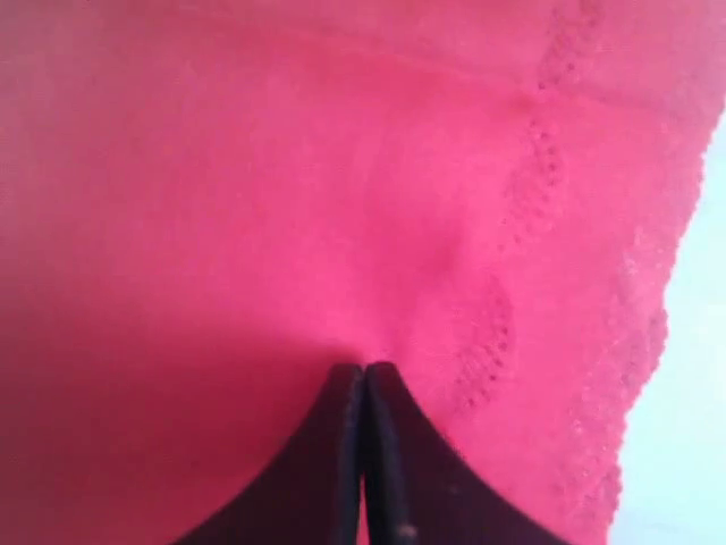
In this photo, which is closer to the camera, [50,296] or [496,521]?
[496,521]

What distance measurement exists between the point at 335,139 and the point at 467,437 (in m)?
0.068

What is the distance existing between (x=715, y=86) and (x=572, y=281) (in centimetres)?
5.1

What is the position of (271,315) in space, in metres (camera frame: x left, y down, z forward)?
(0.019, 0.013, 0.116)

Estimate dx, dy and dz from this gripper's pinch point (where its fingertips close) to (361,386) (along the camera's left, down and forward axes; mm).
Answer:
(-1, -7, -15)

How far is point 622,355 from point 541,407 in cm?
2.0

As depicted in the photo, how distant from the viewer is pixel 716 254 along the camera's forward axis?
0.118 m

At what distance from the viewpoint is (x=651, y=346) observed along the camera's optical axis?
119mm

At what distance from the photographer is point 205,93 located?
0.113 metres

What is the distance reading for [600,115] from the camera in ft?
0.392

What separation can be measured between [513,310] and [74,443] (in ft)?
0.308

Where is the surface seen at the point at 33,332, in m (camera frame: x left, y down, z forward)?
(0.065, 0.016, 0.112)

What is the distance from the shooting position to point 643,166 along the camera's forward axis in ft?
0.393

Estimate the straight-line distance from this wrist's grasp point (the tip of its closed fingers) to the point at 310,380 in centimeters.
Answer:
1.1

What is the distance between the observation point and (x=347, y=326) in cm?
11.8

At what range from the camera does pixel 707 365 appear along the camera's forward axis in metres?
0.118

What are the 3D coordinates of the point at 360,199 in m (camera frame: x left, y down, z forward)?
(0.000, -0.011, 0.117)

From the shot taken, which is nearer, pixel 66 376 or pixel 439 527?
pixel 439 527

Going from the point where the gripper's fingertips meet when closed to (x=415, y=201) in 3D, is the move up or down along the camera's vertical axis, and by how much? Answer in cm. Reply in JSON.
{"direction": "up", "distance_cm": 4.2}

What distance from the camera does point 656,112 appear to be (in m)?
0.120

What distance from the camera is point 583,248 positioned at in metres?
0.119

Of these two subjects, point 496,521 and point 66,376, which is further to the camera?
point 66,376

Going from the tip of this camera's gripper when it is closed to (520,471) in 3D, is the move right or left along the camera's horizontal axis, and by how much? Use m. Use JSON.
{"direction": "right", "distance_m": 0.034}

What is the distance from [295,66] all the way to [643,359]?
0.095 m

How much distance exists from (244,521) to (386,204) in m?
0.069
